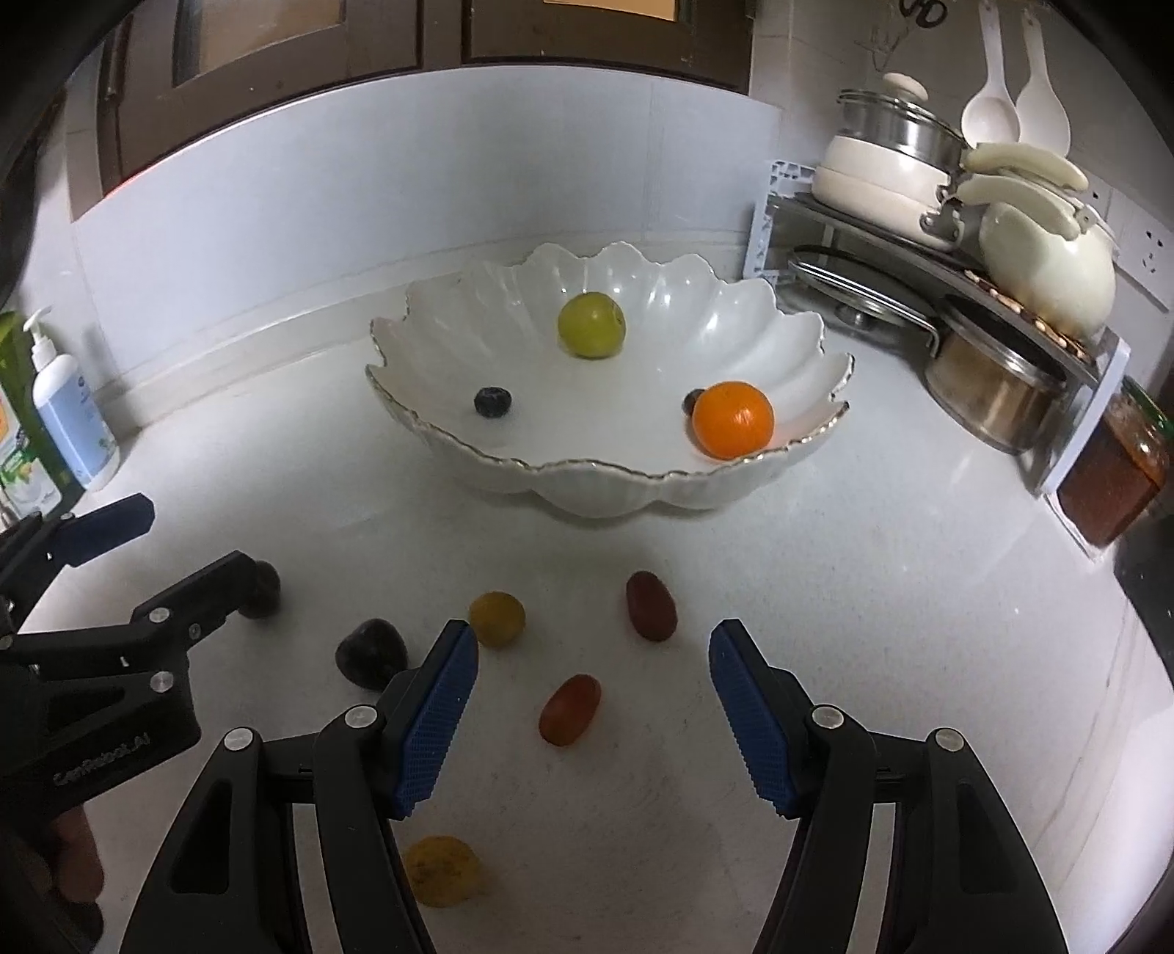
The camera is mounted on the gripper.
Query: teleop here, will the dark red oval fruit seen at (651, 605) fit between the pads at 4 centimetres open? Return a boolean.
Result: true
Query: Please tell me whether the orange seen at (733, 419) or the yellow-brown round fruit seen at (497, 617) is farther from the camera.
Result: the orange
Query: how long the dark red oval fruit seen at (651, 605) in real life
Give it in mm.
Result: 31 millimetres
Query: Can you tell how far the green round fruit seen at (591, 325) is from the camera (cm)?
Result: 29.1 centimetres
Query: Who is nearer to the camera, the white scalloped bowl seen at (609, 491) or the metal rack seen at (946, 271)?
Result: the white scalloped bowl
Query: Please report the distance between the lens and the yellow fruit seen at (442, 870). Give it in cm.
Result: 9.8 centimetres
